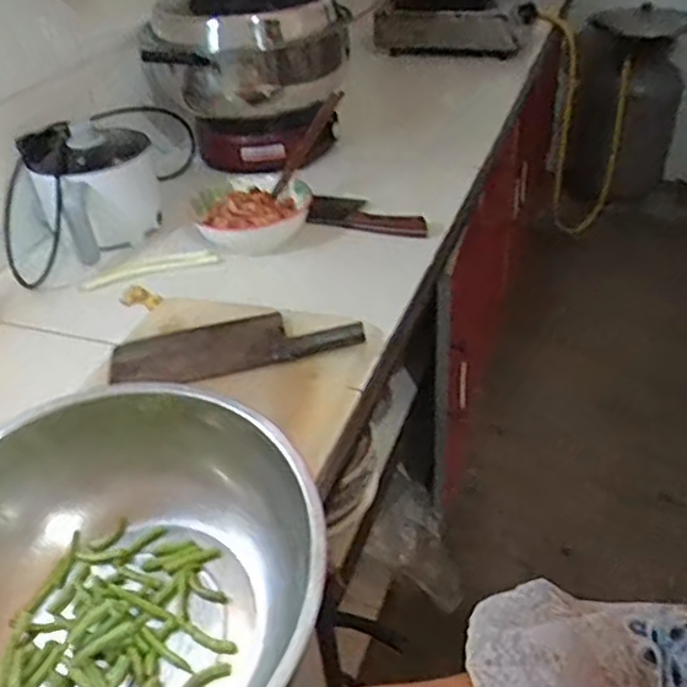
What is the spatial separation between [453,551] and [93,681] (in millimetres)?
973

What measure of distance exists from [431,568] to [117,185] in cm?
79.5

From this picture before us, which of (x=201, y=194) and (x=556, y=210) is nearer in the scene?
(x=201, y=194)

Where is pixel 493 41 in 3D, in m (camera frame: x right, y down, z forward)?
(0.393, -0.791, 1.829)

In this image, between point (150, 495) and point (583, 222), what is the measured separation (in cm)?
186.9

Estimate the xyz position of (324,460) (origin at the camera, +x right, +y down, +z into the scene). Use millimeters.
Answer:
(-19, 115, 684)

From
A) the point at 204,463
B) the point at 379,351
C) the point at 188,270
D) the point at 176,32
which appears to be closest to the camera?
the point at 204,463

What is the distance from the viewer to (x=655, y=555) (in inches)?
56.89

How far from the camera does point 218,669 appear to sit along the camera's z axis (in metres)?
0.490

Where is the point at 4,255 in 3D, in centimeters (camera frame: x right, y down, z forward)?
(-47.8, -12.4, 98.6)

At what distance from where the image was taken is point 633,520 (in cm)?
147.2

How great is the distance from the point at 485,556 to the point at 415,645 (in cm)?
23.9

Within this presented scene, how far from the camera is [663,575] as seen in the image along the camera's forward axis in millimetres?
1450

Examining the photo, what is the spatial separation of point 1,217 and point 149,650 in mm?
715

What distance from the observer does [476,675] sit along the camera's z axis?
358mm

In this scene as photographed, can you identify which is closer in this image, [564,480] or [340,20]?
[340,20]

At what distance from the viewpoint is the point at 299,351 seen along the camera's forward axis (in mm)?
755

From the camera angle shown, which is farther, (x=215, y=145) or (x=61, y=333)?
(x=215, y=145)

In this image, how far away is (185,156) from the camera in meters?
1.248

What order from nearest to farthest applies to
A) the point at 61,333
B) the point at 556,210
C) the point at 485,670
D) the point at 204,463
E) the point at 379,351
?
the point at 485,670, the point at 204,463, the point at 379,351, the point at 61,333, the point at 556,210

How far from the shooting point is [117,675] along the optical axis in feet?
1.603

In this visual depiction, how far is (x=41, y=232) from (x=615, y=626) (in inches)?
35.41

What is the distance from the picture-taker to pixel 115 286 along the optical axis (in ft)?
3.070
